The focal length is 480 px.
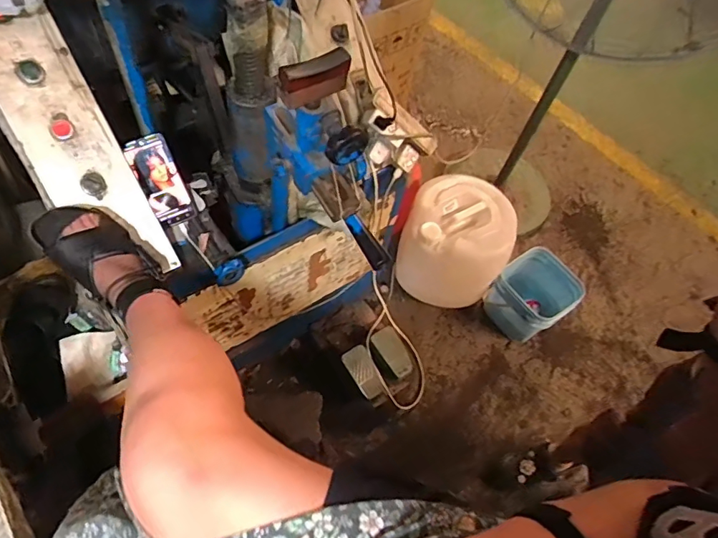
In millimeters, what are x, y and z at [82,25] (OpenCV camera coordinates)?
(-468, -412, 804)

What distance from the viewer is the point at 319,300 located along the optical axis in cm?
125.4

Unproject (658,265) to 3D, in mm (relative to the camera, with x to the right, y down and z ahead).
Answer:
(1133, -12, 1881)

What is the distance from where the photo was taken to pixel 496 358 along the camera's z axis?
153.5cm

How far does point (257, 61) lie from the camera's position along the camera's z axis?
692 mm

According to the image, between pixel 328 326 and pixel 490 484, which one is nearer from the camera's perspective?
pixel 490 484

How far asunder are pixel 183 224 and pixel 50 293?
0.388 metres

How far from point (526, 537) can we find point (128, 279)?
1.963ft

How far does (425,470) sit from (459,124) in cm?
140.2

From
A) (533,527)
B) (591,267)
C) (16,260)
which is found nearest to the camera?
(533,527)

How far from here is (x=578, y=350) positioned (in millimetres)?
1588

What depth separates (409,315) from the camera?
1571mm

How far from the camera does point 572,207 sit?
74.97 inches

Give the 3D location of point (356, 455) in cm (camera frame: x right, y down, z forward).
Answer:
(-0.9, 50.6, 131.6)

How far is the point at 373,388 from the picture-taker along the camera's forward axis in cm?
134.0

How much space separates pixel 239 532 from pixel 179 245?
0.620 metres

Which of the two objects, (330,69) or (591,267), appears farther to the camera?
(591,267)

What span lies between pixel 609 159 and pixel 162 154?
190.0cm

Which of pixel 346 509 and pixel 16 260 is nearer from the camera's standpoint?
pixel 346 509

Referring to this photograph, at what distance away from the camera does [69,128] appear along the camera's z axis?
2.408 feet

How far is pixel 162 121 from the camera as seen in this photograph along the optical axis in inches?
42.62

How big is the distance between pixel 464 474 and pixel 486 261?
1.929ft

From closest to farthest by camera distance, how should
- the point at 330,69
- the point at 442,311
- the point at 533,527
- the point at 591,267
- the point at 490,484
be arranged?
the point at 533,527
the point at 330,69
the point at 490,484
the point at 442,311
the point at 591,267
